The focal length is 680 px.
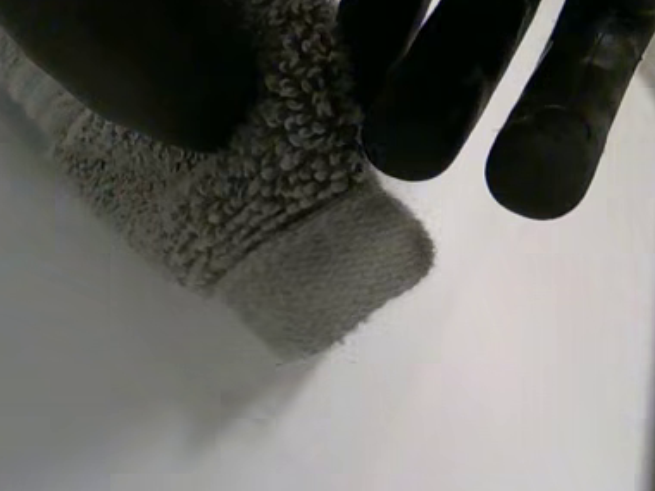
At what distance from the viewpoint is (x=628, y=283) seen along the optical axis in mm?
384

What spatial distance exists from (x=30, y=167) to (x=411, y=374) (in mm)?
130

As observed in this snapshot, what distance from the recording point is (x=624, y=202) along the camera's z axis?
43.2cm

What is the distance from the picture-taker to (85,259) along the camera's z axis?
15.3 cm

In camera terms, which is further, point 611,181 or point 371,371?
point 611,181

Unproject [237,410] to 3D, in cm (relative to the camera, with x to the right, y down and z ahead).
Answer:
(-2.2, 4.0, 16.8)

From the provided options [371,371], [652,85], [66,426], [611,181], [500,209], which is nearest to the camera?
[66,426]

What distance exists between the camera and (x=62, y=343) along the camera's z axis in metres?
0.14

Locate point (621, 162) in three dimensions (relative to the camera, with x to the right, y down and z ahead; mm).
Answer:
(201, -57, 462)

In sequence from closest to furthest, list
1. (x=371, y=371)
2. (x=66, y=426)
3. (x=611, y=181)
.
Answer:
1. (x=66, y=426)
2. (x=371, y=371)
3. (x=611, y=181)

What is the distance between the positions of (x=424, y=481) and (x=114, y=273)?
11.2 centimetres

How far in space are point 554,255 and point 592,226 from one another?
0.207ft

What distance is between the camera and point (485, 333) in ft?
0.85

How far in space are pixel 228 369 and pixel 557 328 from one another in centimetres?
18.4

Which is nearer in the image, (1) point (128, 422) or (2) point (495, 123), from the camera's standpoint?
(1) point (128, 422)

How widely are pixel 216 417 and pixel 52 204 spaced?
62 millimetres

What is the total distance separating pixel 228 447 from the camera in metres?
0.16

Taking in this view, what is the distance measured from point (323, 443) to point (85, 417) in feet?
0.22

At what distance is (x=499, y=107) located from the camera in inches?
13.74

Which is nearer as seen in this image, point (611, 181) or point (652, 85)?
point (611, 181)

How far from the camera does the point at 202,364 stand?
165 millimetres

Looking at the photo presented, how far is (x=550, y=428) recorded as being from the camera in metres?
0.27

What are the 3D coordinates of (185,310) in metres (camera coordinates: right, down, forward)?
(-0.035, 0.016, 0.167)
